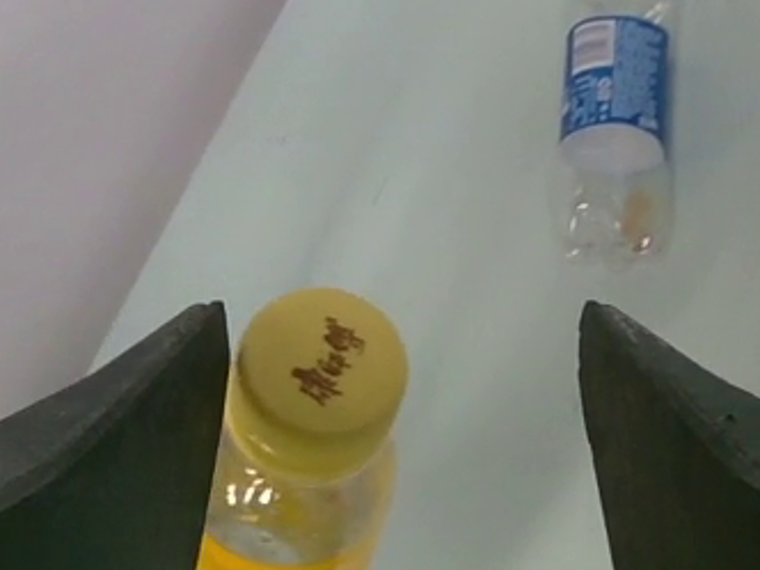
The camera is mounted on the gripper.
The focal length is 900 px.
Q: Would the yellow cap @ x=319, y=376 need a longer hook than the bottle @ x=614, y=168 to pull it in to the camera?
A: no
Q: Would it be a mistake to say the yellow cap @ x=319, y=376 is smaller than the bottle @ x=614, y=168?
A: no
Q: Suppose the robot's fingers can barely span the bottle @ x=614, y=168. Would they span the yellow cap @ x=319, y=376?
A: yes
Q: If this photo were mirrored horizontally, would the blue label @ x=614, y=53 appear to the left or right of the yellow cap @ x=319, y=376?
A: left
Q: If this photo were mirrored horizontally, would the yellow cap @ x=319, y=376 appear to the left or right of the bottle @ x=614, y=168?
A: right
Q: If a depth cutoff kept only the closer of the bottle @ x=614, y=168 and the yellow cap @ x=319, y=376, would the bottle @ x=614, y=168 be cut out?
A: yes
